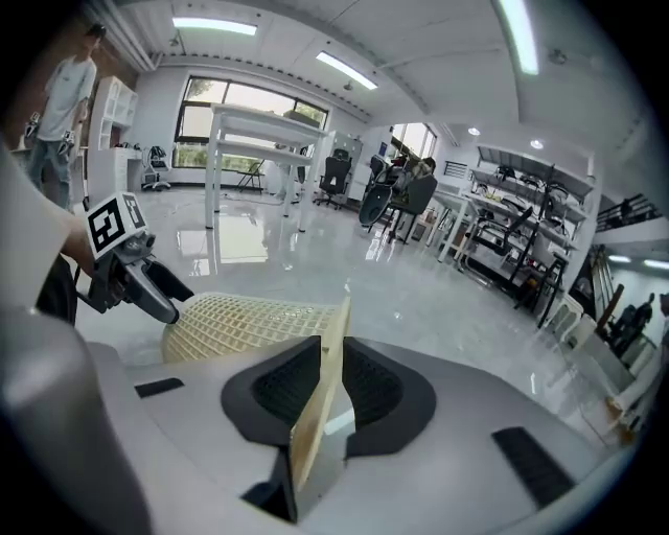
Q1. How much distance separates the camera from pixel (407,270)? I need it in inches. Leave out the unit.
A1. 43.8

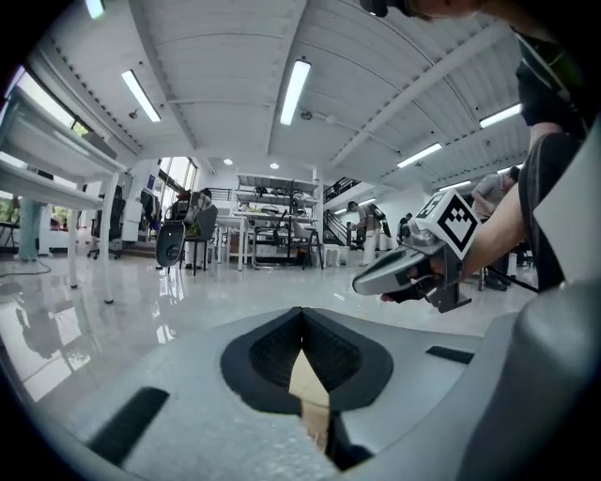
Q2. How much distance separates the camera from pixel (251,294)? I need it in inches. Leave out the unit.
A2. 39.9

